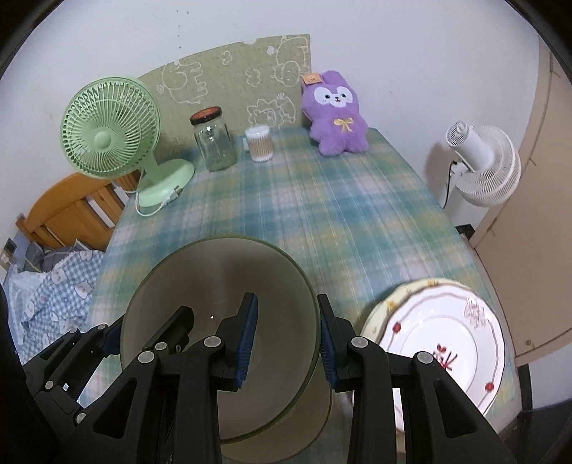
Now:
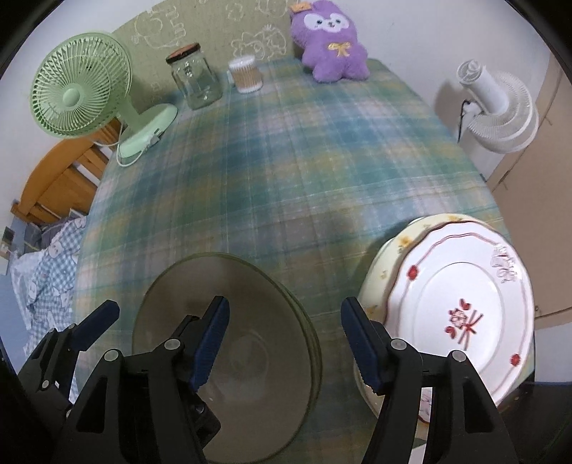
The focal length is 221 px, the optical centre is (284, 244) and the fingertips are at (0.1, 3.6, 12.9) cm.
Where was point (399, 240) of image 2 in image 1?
[387, 303]
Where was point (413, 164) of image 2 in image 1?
[402, 236]
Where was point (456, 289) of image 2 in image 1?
[434, 337]
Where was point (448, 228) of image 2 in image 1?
[426, 291]
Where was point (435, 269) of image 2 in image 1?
[416, 323]
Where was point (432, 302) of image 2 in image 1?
[413, 349]
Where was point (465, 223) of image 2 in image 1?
[441, 286]
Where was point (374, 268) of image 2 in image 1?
[367, 326]
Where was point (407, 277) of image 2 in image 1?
[392, 331]
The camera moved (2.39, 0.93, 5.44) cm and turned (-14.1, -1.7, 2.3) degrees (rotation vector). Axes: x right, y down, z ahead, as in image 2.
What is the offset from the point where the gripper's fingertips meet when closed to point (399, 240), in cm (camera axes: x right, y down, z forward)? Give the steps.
In image 1: (387, 303)
Lens distortion: too large to triangulate
Depth by eye ≈ 16.7 cm
Right of the camera ≈ 9.7 cm
Down from the camera ≈ -0.3 cm
Offset = (right, down, depth) - fingertips = (9.7, -0.3, 16.7) - (0.1, 3.6, 12.9) = (9.6, -3.9, 3.8) cm
Between the fingers? no
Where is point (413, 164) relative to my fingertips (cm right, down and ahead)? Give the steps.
In image 1: (402, 236)
Lens distortion: too large to triangulate
Depth by eye ≈ 24.1 cm
Right of the camera ≈ 17.1 cm
Down from the camera ≈ -10.6 cm
Offset = (right, down, depth) - fingertips = (17.1, -10.6, 24.1) - (0.1, 3.6, 12.9) = (17.0, -14.2, 11.2) cm
Between the fingers? no
